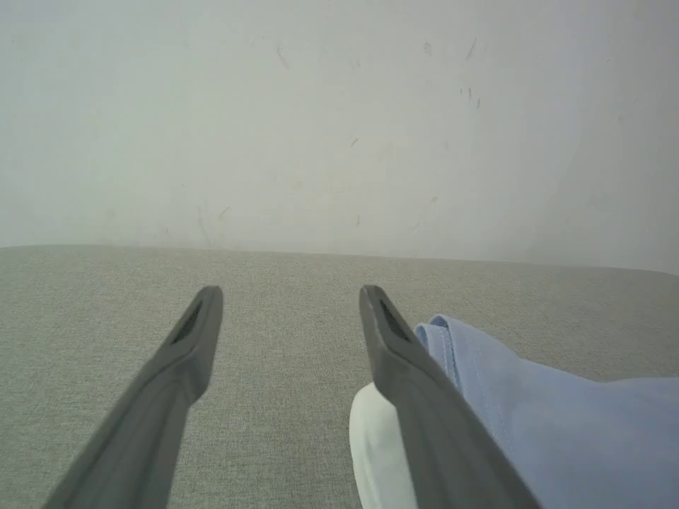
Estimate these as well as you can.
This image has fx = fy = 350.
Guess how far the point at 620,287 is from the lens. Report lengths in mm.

approximately 464 mm

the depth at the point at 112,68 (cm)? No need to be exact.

approximately 43 cm

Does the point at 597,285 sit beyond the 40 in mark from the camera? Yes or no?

no

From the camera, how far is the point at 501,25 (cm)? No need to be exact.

approximately 49 cm

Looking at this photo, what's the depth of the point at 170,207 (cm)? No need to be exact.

approximately 55 cm

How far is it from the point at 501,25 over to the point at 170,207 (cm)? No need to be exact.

approximately 56 cm

